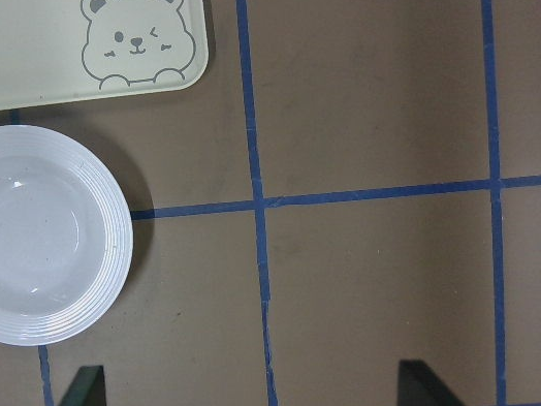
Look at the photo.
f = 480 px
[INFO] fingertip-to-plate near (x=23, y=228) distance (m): 0.406
